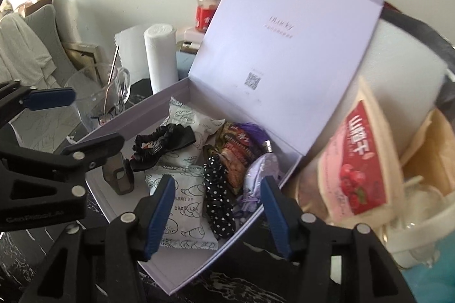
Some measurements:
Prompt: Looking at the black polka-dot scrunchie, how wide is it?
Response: 28mm.

